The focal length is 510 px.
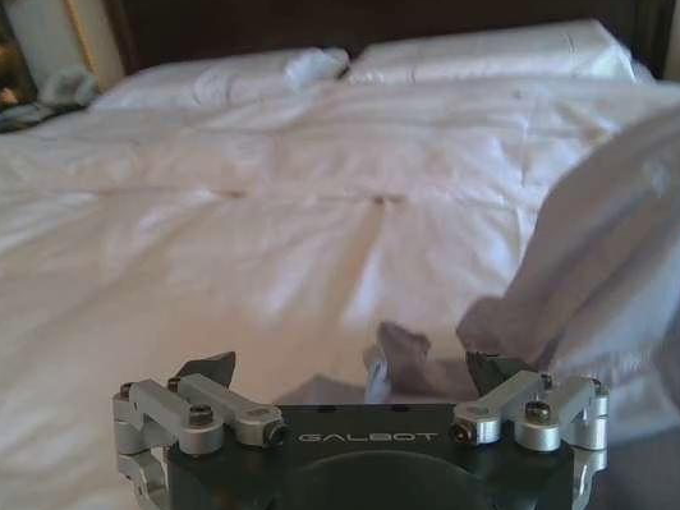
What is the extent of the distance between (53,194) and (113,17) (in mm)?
1234

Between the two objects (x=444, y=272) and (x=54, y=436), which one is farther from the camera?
(x=444, y=272)

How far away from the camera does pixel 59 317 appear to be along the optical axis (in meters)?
0.59

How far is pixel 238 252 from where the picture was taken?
66.9 centimetres

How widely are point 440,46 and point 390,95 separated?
1.768ft

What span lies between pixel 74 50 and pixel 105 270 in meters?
1.88

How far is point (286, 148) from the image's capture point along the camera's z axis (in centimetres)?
87.9

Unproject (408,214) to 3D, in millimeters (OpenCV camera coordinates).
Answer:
(93, -57, 696)

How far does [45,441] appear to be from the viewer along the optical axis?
43.1 centimetres

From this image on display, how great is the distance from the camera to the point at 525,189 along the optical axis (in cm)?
68.2

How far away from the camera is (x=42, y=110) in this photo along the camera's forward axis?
6.231ft

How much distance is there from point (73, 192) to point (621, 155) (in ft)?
3.29

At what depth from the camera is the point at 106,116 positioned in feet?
4.48

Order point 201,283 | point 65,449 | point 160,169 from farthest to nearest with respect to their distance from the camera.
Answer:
point 160,169
point 201,283
point 65,449

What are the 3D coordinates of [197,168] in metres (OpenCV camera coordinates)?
(-0.258, -0.158, 0.902)

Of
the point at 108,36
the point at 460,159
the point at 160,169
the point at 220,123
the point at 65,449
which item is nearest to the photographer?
the point at 65,449

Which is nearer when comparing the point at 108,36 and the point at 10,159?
the point at 10,159

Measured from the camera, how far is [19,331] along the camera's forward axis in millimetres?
577

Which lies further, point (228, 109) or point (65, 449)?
point (228, 109)

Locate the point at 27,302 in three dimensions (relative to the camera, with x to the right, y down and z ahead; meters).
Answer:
(-0.406, 0.061, 0.639)

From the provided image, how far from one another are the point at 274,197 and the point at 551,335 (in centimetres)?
58.2

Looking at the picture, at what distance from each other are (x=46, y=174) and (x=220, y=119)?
0.40 metres

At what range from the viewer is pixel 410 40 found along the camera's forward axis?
1600 mm
